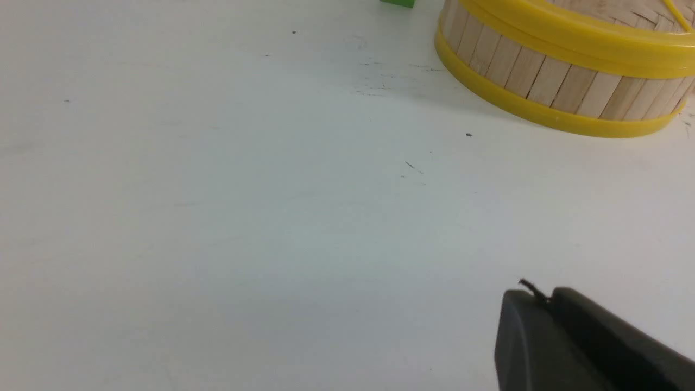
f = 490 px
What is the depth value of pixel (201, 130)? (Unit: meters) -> The camera is 0.312 meters from pixel (201, 130).
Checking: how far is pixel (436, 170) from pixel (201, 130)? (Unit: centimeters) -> About 15.3 centimeters.
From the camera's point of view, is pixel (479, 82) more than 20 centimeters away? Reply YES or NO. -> YES
